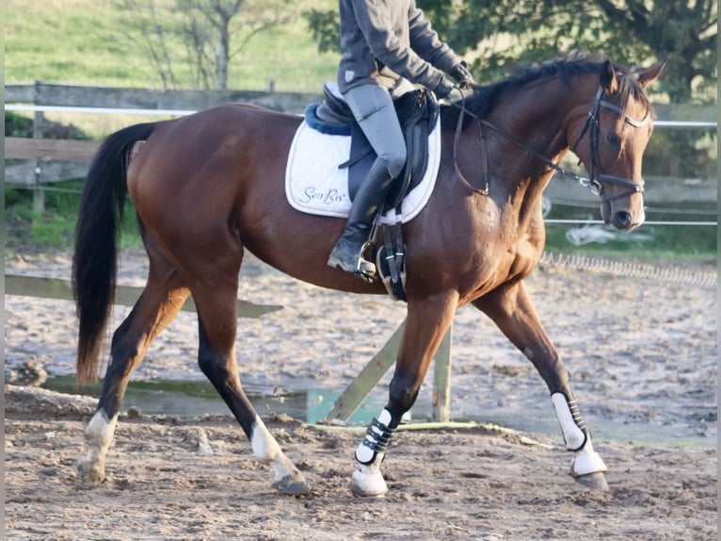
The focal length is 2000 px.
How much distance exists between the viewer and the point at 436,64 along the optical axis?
10617 millimetres

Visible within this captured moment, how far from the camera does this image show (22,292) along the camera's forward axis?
14336 millimetres

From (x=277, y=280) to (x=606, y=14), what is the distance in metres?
8.88

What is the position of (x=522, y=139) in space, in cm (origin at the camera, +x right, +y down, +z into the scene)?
(80, -65, 984)

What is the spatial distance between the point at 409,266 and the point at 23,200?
682 inches

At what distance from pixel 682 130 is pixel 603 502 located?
19289 millimetres

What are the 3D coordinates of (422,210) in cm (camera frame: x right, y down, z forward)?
(30, -29, 967)

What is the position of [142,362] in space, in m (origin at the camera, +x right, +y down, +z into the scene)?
(-1.77, 0.75, 16.23)

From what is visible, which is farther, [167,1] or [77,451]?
[167,1]

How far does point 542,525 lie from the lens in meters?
8.77

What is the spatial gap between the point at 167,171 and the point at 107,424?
4.45 ft

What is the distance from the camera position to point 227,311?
1030 centimetres

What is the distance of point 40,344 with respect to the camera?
17.1 m

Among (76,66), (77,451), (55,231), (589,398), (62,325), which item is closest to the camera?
(77,451)

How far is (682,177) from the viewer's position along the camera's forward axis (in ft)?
95.5

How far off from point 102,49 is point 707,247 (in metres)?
20.9

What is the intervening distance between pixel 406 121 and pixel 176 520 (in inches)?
98.1

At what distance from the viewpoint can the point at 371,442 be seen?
9.77m

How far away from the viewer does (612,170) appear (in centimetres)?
927

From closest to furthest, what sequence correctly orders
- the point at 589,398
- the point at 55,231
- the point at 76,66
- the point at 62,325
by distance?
1. the point at 589,398
2. the point at 62,325
3. the point at 55,231
4. the point at 76,66

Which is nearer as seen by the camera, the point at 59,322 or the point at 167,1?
the point at 59,322

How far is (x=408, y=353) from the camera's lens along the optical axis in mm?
9703

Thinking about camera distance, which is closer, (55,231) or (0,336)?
(0,336)
